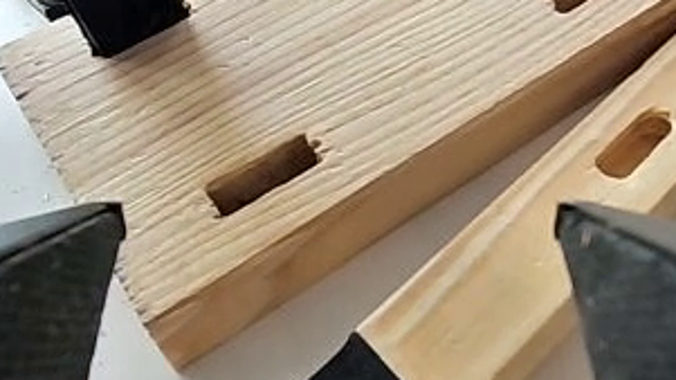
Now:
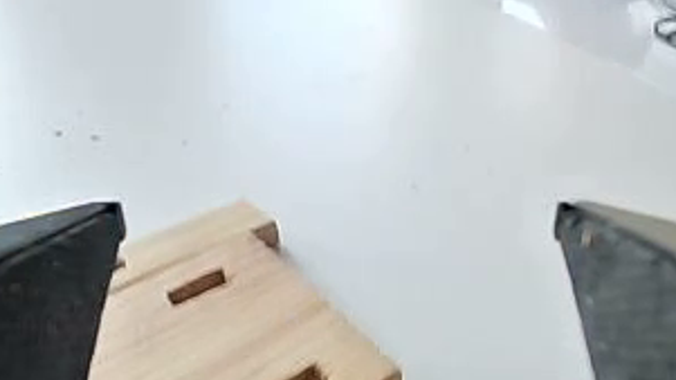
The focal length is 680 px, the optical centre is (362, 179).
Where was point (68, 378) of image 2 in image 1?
on the gripper
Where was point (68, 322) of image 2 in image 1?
on the gripper
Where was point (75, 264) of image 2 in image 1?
on the gripper
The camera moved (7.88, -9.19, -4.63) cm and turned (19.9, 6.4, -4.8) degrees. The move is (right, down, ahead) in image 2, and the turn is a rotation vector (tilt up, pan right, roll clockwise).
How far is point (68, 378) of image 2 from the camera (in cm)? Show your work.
In image 1: it moves with the camera, so can't triangulate
Depth ≈ 8.4 cm
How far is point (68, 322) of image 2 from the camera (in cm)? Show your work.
In image 1: it moves with the camera, so can't triangulate
Depth ≈ 8.4 cm
